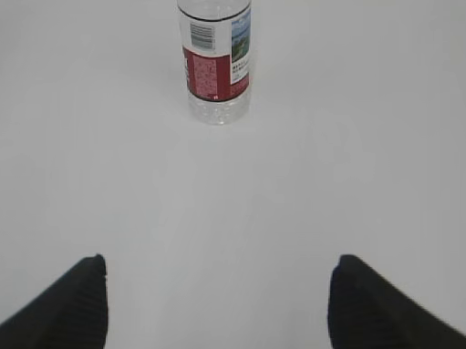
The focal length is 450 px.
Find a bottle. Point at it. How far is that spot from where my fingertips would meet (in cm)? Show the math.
Where the fingertips would meet: pixel (214, 270), depth ~ 12.1 cm
Bottle: pixel (213, 3), depth ~ 33.2 cm
Forward = object depth - fingertip depth = 33.2 - 12.1 = 21.1 cm
Right of the fingertips ~ -0.3 cm
Down from the fingertips ~ -15.4 cm
Total distance = sqrt(forward**2 + right**2 + down**2) = sqrt(21.1**2 + (-0.3)**2 + (-15.4)**2) = 26.1 cm
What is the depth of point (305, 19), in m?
0.526
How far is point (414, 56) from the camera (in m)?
0.478
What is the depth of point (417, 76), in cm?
45.9
